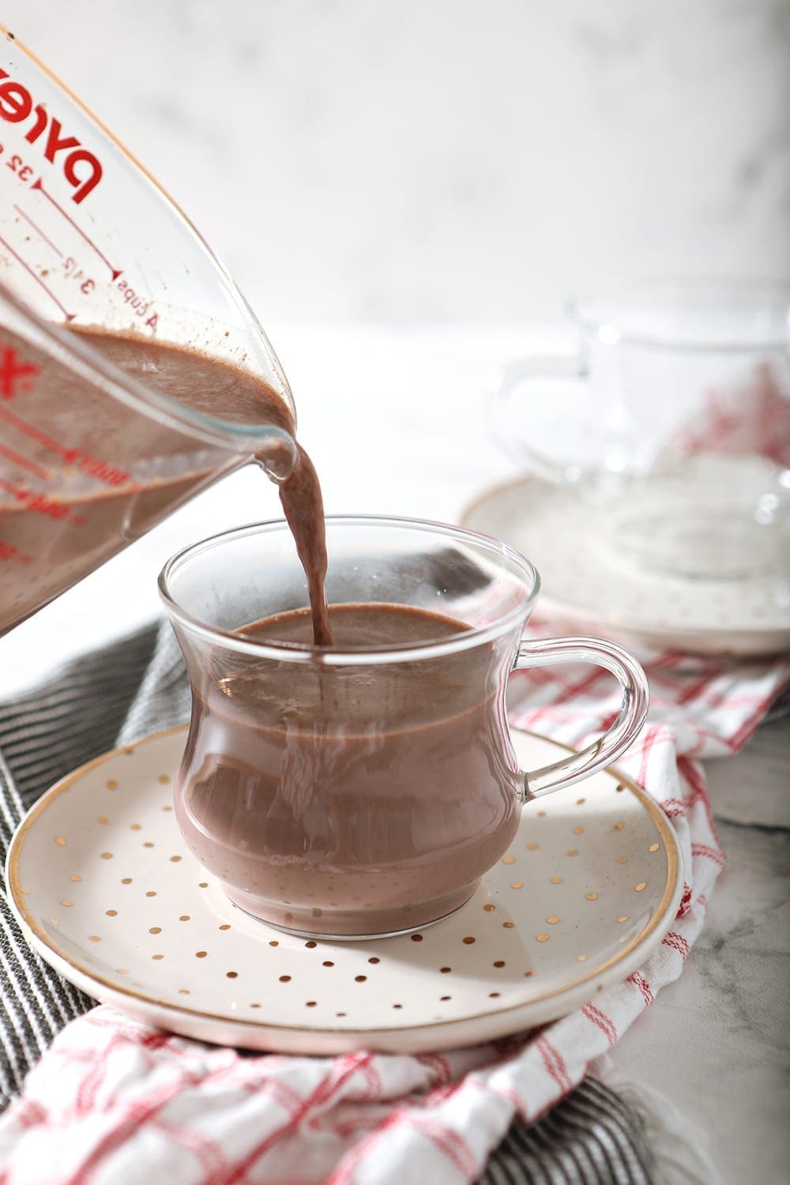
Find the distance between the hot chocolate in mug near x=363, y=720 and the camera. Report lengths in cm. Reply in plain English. Somewhere near 43.9 centimeters.
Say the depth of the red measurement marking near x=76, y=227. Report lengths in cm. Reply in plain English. Roughly 49.2 centimeters from the viewpoint.
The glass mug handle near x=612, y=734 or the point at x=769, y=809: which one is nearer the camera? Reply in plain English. The glass mug handle near x=612, y=734 is nearer the lens.
